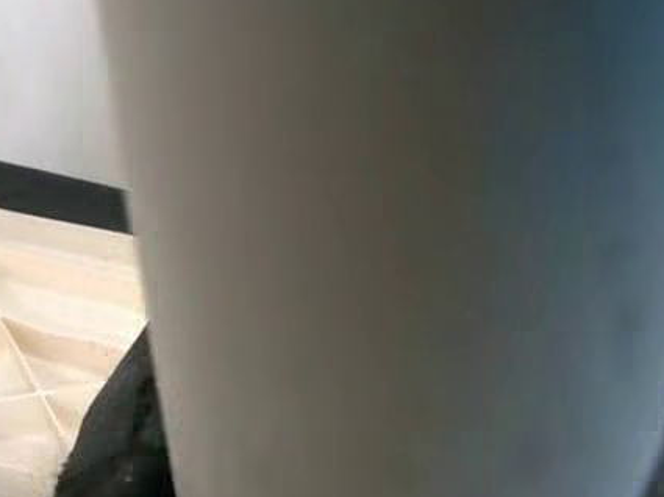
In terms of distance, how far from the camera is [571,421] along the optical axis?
62 mm

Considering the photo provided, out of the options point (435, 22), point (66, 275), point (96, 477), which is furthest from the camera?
point (66, 275)

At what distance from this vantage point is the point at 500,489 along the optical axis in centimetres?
6.4

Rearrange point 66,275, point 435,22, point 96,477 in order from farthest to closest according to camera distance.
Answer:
point 66,275
point 96,477
point 435,22

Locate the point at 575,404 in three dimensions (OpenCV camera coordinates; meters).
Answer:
(0.022, 0.014, 0.061)

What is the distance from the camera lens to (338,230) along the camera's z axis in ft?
0.173

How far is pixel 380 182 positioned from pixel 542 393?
25 millimetres

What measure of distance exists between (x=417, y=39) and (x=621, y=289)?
1.13 inches

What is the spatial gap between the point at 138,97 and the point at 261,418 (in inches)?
1.29

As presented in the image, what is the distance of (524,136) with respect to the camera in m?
0.050

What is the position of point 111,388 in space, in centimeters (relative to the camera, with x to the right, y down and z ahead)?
(-2.7, 1.7, 7.6)

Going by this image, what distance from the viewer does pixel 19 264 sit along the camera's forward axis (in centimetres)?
51.0

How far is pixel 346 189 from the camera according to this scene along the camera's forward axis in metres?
0.051

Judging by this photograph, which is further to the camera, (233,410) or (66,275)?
(66,275)

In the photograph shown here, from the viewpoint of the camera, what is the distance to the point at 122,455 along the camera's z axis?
2.70 inches

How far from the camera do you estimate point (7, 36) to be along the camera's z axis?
2.566ft

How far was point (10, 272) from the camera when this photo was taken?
0.502m

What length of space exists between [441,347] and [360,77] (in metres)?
0.024

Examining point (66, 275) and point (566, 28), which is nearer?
point (566, 28)

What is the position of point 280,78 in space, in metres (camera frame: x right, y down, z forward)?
(-0.004, -0.013, 0.049)
